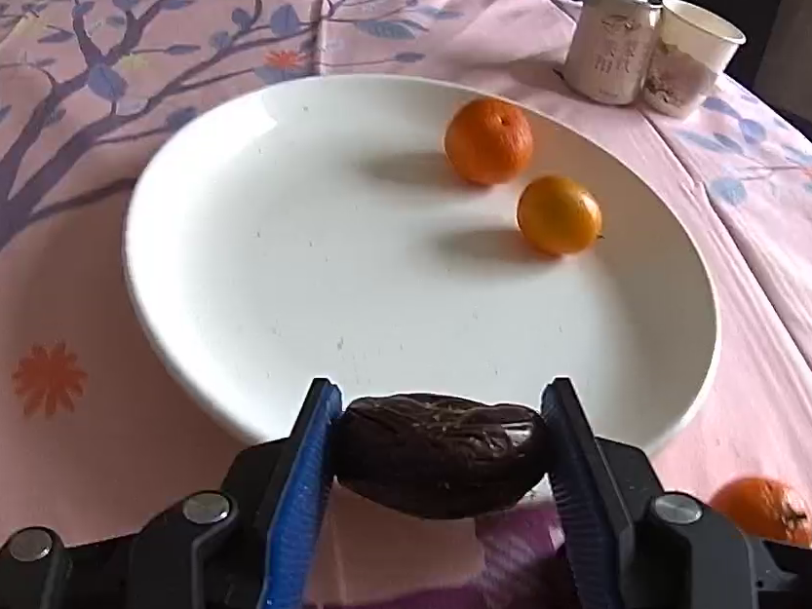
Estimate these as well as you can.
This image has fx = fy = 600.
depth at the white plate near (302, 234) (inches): 10.4
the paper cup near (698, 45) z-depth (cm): 41.2
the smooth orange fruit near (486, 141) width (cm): 4.6
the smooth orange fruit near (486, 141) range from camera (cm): 29.8
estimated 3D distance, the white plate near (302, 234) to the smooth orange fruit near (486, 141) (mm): 103
